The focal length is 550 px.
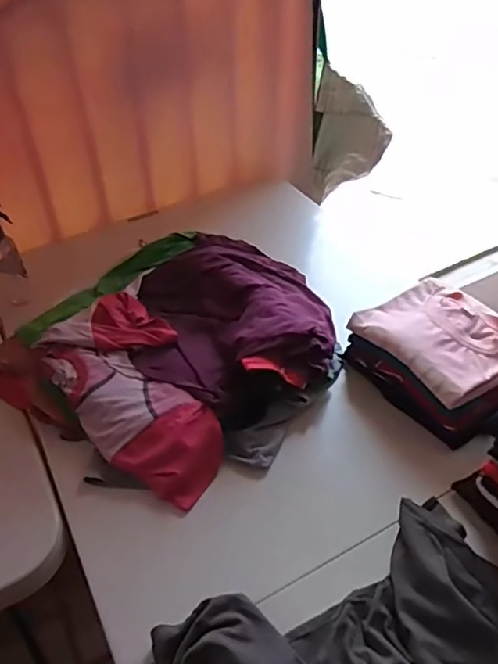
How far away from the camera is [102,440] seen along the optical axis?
792mm

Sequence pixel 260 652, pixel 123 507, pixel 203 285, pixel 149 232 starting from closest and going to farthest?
pixel 260 652 → pixel 123 507 → pixel 203 285 → pixel 149 232

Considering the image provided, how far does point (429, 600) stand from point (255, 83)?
1085 mm

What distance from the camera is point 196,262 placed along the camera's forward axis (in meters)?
1.037

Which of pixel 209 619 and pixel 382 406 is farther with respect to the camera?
pixel 382 406

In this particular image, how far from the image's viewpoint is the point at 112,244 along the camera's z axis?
130.5 cm

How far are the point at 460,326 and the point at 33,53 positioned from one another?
895mm

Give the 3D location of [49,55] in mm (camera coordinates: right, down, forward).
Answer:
(-375, -520, 1014)

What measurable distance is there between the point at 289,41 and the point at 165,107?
0.332m

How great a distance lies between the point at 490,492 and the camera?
70.0 cm

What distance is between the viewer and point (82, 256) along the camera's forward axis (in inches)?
50.60

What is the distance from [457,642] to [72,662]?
3.853ft

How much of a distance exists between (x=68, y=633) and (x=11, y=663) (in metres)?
0.254

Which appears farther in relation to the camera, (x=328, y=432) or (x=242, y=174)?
(x=242, y=174)

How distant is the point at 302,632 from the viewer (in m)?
0.635

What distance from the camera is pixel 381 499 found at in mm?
812

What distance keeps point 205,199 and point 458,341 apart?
773 mm

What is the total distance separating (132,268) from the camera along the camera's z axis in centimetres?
109.8

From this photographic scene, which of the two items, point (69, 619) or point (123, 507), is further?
point (69, 619)

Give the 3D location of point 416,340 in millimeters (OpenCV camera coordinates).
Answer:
(243, 12, 813)

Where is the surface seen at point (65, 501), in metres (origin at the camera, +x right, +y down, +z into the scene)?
(-0.259, 0.239, 0.769)

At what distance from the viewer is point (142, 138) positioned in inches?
46.86

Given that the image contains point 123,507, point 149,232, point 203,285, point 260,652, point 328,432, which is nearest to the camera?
point 260,652
